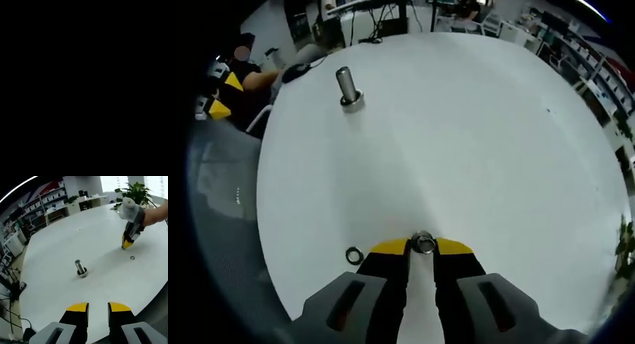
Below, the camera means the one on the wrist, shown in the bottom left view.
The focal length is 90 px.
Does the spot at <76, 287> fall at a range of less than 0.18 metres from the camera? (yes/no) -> No.
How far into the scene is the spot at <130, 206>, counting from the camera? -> 0.184 metres.
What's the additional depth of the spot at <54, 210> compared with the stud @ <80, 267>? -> 2.173 metres.
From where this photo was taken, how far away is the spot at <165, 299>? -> 0.156 metres.
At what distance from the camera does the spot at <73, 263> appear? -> 0.370 metres.
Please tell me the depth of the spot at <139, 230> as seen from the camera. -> 0.239 metres.
